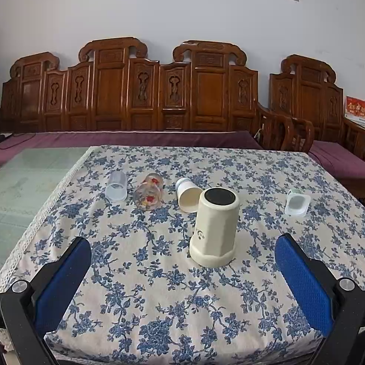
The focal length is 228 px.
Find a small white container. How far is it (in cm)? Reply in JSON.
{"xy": [297, 202], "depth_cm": 55.1}
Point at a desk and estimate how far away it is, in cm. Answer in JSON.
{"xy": [169, 314], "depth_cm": 31.4}
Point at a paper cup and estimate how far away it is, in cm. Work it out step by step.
Position in the image: (188, 195)
Edges: (182, 210), (191, 180)
Apparent size = √((191 − 182)² + (210 − 180)²) = 31 px
Physical size ≈ 7.7 cm
Depth = focal length × physical size ÷ apparent size = 228 × 7.7 ÷ 31 = 56.6 cm
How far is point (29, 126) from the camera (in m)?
1.528
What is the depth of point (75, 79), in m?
1.479
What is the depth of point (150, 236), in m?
0.480
